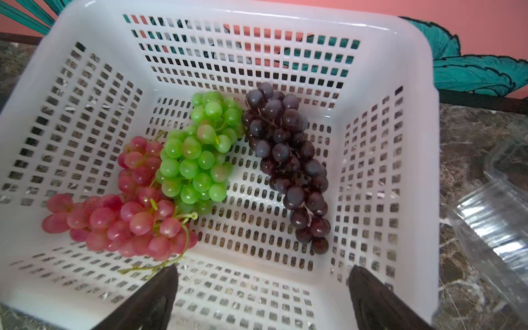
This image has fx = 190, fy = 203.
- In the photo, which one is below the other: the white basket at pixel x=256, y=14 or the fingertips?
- The fingertips
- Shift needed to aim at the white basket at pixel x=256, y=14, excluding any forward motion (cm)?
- Left by 0.6 cm and up by 13.0 cm
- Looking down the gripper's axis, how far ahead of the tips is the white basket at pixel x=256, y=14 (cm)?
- 14.6 cm
